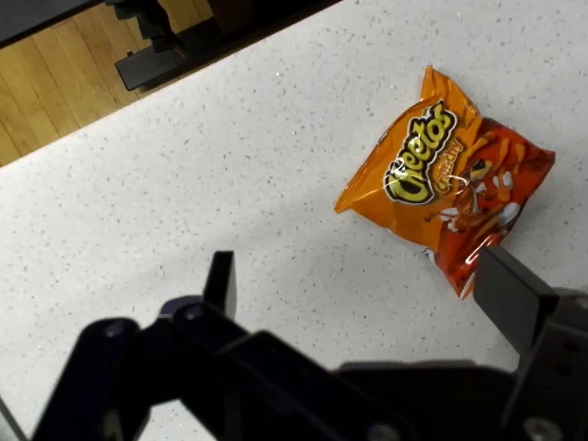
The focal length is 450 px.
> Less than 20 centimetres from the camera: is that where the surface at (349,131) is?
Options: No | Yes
No
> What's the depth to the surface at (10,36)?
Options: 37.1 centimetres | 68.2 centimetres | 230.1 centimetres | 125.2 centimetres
37.1 centimetres
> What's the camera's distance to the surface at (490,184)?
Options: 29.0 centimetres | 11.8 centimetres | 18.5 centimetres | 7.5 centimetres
29.0 centimetres
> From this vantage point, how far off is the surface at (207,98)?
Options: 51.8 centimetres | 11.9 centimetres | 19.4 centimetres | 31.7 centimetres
31.7 centimetres
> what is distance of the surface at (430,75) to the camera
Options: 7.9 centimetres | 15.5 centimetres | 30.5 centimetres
30.5 centimetres
